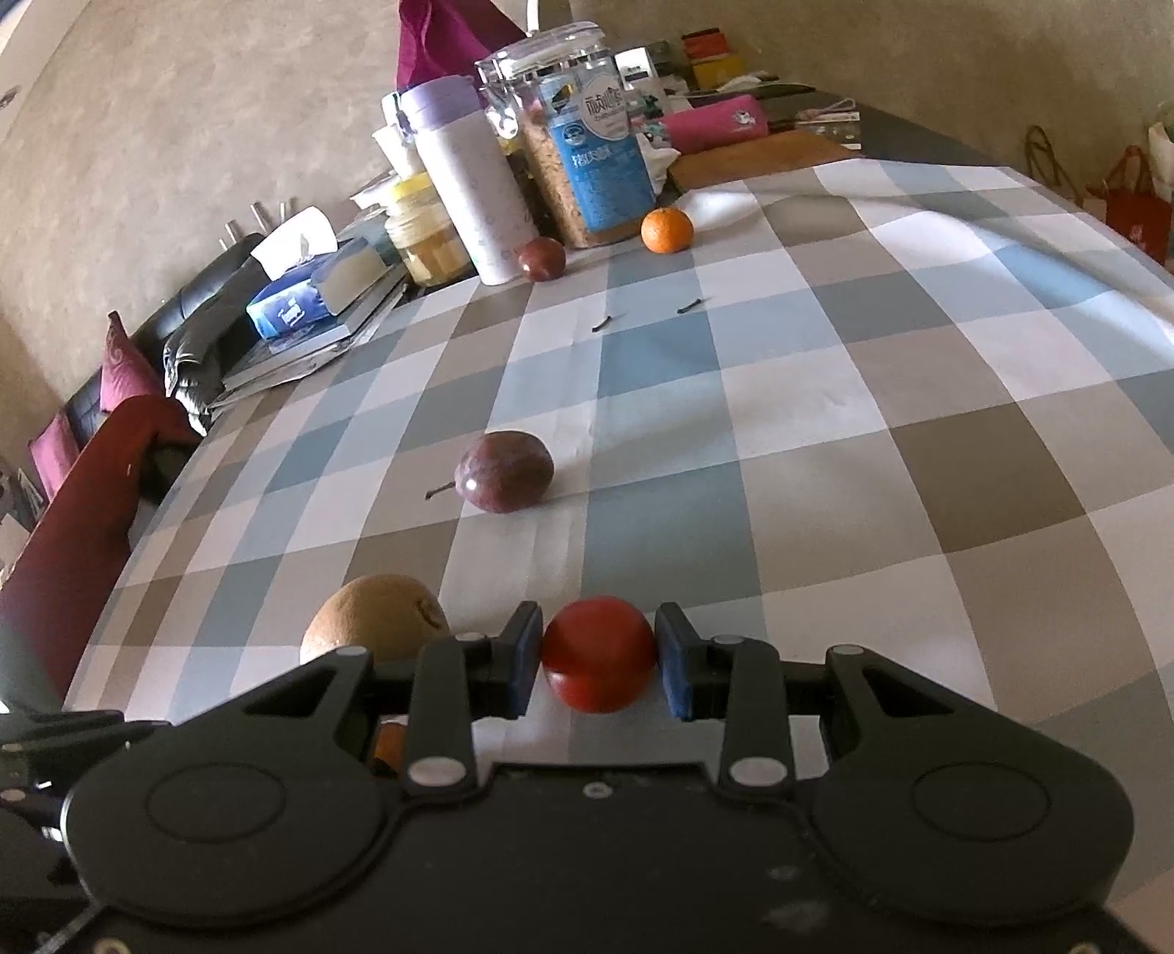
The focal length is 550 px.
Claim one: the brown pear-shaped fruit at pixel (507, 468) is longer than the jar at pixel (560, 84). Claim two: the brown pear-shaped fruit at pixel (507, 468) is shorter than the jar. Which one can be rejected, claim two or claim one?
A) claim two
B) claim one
B)
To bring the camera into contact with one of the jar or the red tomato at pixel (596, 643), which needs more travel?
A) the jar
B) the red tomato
A)
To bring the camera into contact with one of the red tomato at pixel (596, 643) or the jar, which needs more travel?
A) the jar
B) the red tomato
A)
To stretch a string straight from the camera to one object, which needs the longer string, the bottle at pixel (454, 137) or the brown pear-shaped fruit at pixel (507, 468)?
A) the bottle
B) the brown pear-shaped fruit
A)
